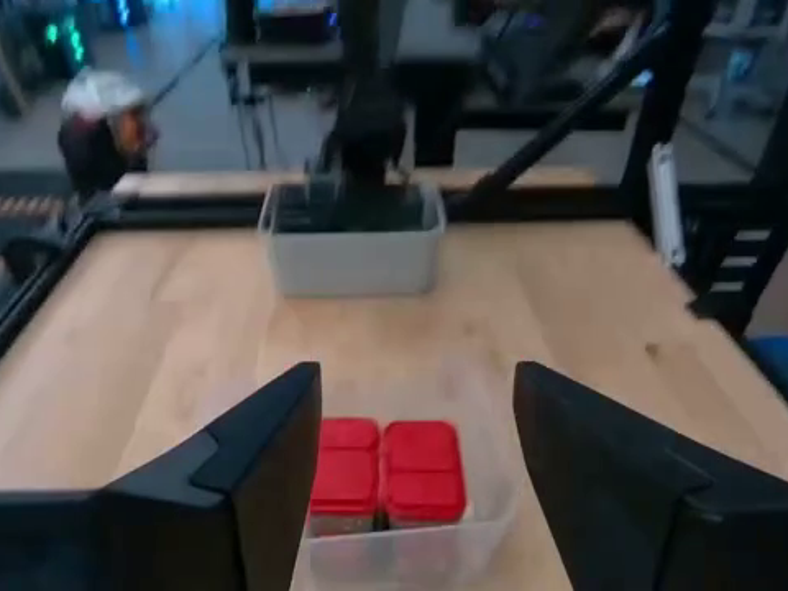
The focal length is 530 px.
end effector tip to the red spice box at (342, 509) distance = 21.1 centimeters
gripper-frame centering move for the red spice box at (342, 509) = 2.5 centimeters left; 15.5 centimeters down
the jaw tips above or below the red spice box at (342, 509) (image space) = above
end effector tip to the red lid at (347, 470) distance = 21.9 centimeters
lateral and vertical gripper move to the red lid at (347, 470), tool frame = 2.2 centimeters left; 14.5 centimeters down
